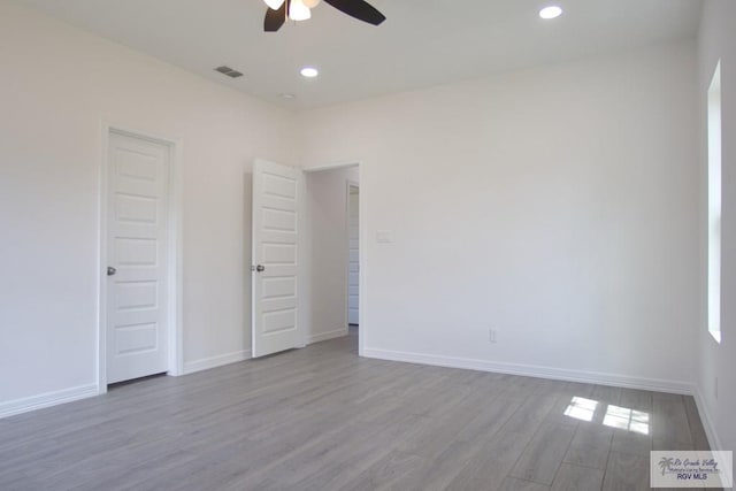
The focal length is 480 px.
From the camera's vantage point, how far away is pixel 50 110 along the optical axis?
3.51 m

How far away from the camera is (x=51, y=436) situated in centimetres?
288

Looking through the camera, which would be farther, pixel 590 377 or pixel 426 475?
pixel 590 377

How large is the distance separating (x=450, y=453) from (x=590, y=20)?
10.3 ft

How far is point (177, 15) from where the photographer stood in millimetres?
3479

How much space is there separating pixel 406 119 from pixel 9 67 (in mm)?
3349

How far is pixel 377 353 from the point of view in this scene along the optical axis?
5.13 m

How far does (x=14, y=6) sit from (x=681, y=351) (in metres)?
5.46

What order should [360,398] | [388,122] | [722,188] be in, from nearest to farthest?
[722,188]
[360,398]
[388,122]

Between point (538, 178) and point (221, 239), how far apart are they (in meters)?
3.10

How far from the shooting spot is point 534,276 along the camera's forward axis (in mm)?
4324

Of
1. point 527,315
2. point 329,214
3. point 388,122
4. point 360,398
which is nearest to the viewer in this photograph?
point 360,398

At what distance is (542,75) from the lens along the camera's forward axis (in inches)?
171

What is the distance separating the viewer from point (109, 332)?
3.96m

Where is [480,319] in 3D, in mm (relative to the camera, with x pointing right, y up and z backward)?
(1066, -700, -4582)

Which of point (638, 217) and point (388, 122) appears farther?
point (388, 122)

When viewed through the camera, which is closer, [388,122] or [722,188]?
[722,188]

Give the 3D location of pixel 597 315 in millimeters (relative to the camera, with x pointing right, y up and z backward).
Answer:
(1923, -588, -4039)

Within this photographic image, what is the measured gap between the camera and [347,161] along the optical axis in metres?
5.42

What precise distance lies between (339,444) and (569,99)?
3407 mm

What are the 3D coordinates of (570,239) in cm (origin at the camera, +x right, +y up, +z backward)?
(175, 5, -416)

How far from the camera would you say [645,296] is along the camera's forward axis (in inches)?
152

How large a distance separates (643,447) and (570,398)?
3.07 ft
